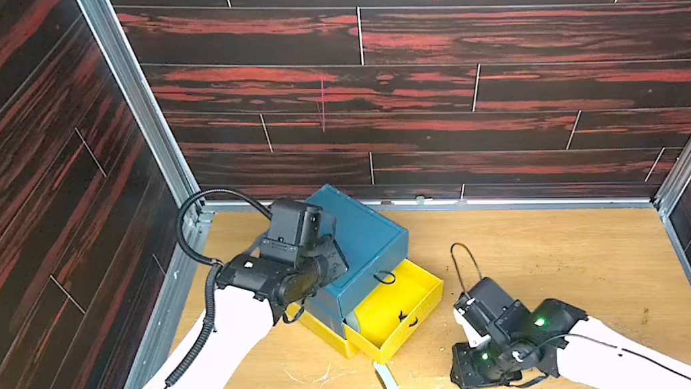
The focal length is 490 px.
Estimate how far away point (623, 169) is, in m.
1.191
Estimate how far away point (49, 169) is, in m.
0.770
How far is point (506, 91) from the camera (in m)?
1.004
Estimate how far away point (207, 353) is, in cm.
48.3
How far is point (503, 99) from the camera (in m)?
0.984
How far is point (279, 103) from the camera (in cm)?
102.4
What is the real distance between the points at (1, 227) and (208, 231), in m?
0.534
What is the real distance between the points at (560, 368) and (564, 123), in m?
0.689
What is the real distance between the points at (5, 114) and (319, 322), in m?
0.567
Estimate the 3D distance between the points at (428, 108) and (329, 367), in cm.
57.0
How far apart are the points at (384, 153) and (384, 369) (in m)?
0.495
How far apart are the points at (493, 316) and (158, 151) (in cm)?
86.4
